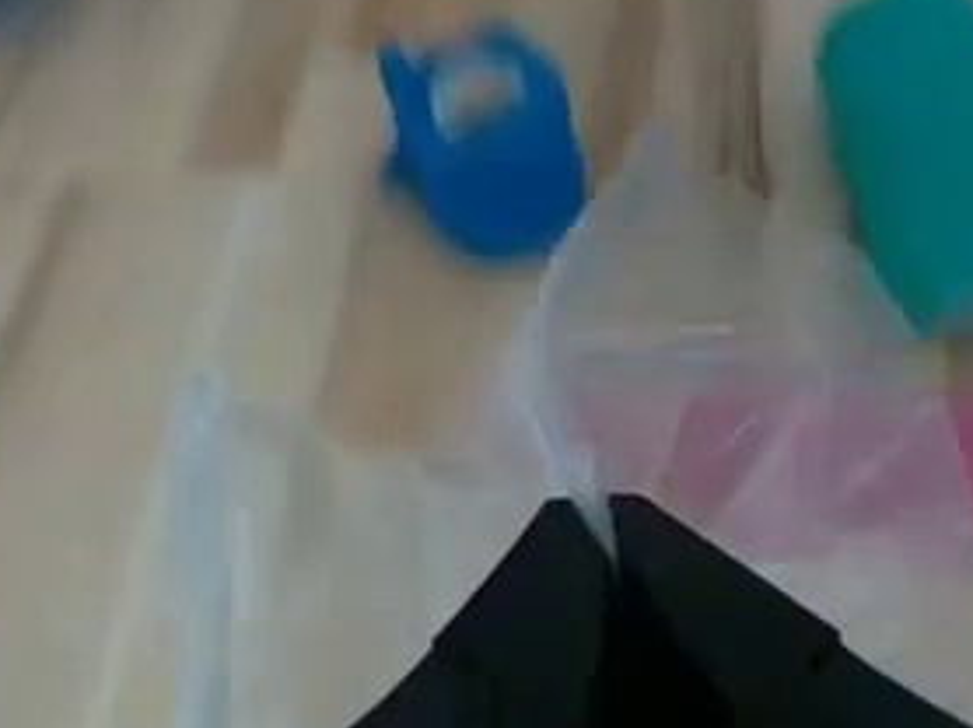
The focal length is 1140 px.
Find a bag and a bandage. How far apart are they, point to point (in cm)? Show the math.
Bag: pixel (383, 547), depth ≈ 32.4 cm
Bandage: pixel (484, 138), depth ≈ 34.9 cm
Offset across the image ≈ 12.5 cm
Depth offset = 34.9 − 32.4 = 2.5 cm
Distance = √(offset across the image² + depth offset²) = √(12.5² + 2.5²) = 12.7 cm
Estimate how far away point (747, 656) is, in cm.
7.2
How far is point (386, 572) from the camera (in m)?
0.32
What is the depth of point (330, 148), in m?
0.43
